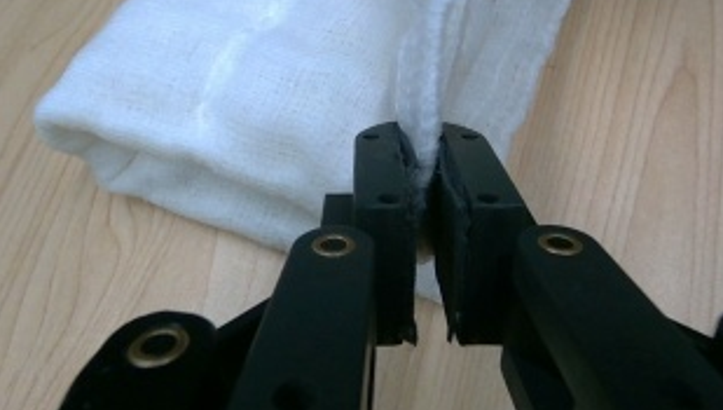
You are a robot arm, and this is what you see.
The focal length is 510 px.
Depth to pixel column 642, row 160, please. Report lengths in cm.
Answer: The distance from the camera to pixel column 642, row 160 is 13.9 cm.
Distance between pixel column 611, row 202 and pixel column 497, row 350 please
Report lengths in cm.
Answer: The estimated distance from pixel column 497, row 350 to pixel column 611, row 202 is 5.1 cm.
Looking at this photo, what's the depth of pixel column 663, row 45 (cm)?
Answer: The depth of pixel column 663, row 45 is 15.0 cm.
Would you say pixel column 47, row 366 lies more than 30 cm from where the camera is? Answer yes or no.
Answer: No.
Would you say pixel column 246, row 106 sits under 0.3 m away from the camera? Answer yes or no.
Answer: Yes.
